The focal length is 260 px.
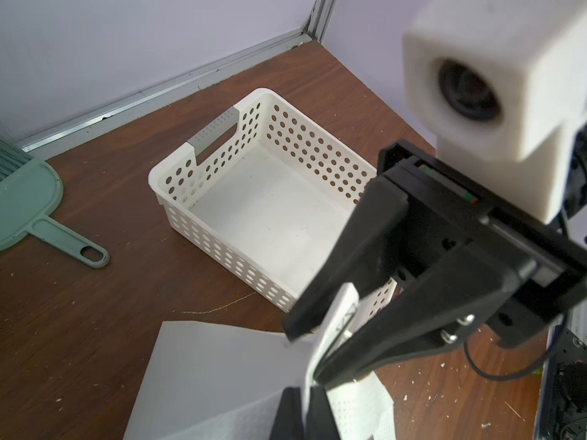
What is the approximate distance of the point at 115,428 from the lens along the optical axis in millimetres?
235

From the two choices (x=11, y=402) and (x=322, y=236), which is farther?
(x=322, y=236)

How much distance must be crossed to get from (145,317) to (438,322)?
0.957 feet

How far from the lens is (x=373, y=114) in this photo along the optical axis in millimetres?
574

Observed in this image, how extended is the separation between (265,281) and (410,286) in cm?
19.4

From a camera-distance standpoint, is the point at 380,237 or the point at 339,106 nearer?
the point at 380,237

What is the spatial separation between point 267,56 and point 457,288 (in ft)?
1.901

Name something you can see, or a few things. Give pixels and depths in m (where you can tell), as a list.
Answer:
- white perforated basket (172, 178): 0.294 m
- bag (204, 374)
- ice pack (339, 317): 0.106 m

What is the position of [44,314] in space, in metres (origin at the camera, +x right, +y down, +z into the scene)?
(-0.242, 0.087, 0.262)

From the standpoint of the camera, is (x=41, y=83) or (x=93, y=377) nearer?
(x=93, y=377)

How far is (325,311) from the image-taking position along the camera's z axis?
0.119 metres

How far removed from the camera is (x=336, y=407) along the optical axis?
114 millimetres

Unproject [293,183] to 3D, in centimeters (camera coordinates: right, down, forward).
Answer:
(0.1, -5.0, 41.8)

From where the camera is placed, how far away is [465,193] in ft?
0.367

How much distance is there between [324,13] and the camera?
0.626m

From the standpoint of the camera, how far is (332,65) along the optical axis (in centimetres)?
61.0

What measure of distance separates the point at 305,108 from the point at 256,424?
50.6 cm

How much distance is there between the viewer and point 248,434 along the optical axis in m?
0.077
